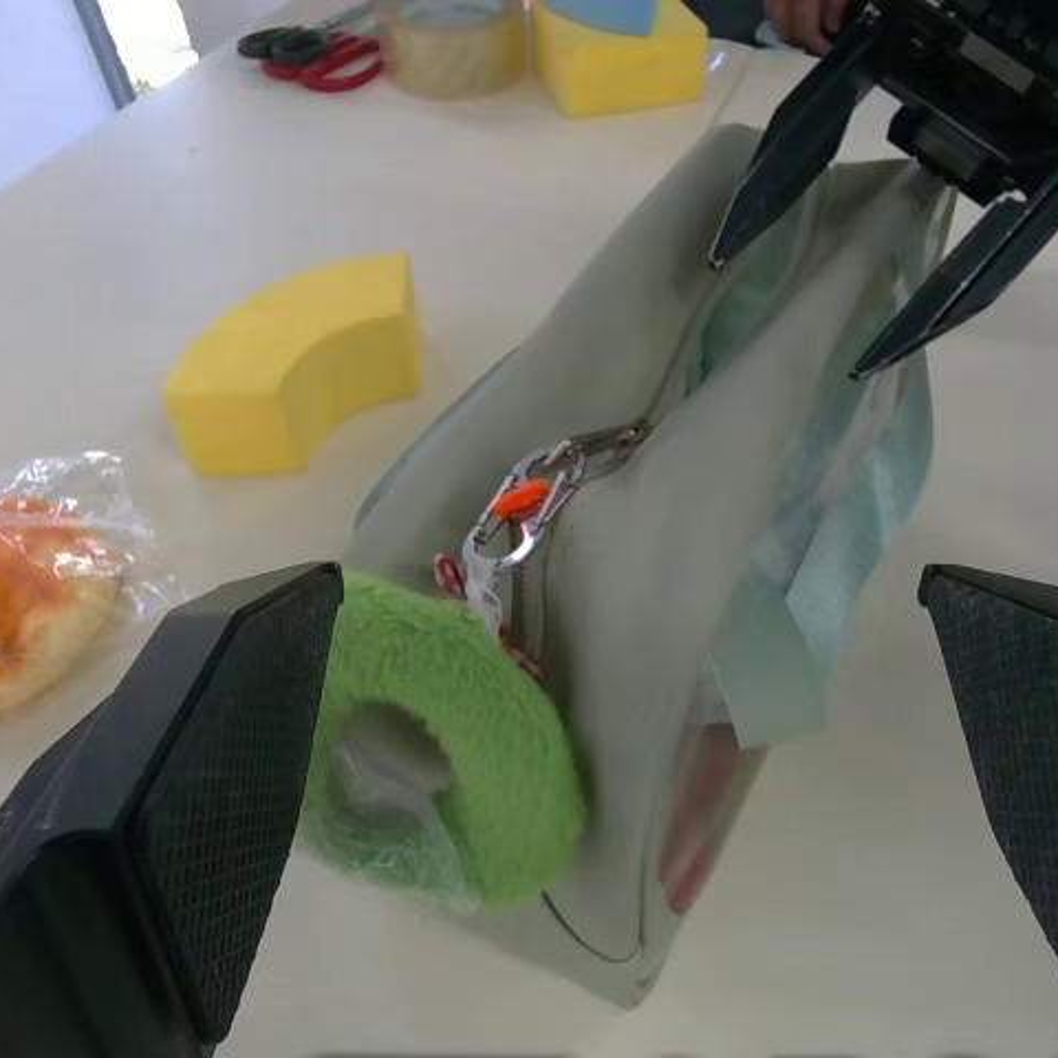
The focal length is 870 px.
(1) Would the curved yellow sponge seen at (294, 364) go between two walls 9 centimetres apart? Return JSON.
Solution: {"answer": true}
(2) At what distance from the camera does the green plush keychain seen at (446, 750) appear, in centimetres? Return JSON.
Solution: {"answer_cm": 13.6}
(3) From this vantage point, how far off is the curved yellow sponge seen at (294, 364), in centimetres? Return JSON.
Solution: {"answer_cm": 35.5}
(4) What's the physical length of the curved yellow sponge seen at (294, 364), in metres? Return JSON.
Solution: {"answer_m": 0.117}
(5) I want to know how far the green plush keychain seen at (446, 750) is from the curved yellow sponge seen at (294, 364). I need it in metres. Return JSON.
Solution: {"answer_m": 0.259}
